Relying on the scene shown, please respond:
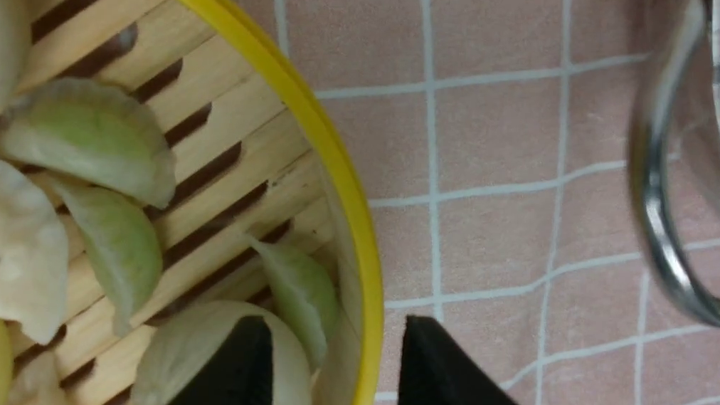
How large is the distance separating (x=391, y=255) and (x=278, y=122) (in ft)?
0.241

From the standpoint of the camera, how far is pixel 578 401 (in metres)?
0.275

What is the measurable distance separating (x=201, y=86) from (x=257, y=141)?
0.072 feet

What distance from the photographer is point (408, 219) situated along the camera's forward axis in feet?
0.748

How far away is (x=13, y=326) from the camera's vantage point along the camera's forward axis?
0.562ft

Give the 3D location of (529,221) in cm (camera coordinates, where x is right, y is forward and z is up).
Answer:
(6.2, 24.1, -0.7)

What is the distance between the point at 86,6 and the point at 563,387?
8.91 inches

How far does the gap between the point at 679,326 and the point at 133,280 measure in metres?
0.226

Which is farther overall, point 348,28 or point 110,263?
point 348,28

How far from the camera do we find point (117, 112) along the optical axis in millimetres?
160

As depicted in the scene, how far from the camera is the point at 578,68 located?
23.0 centimetres

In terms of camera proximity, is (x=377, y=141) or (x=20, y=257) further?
(x=377, y=141)

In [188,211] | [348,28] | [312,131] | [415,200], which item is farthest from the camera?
[415,200]

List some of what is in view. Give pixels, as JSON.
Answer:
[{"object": "pale dumpling", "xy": [209, 353]}]

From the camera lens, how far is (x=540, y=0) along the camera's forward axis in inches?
8.59

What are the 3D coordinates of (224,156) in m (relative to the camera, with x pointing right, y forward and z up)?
(-0.039, 0.183, 0.013)

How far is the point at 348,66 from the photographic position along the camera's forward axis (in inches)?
8.11

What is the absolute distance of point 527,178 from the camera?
0.776 ft
